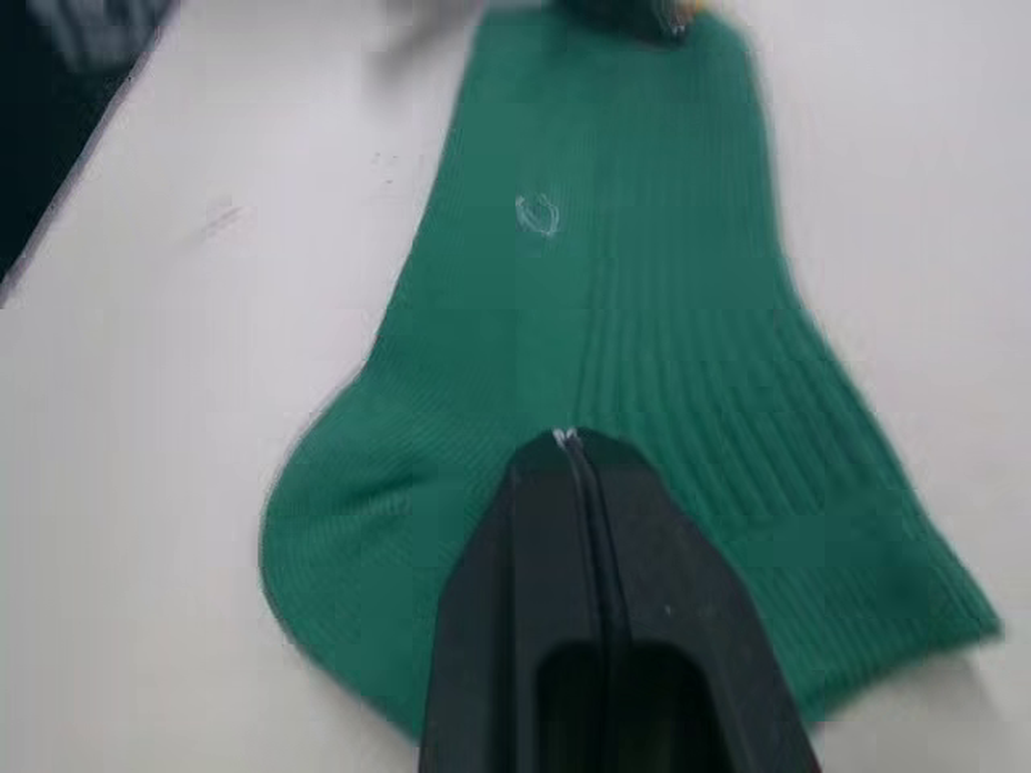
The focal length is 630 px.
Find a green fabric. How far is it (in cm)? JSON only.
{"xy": [596, 281], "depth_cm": 12.5}
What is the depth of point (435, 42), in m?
0.197
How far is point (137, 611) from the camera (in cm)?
9.3
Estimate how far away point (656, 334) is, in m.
0.120
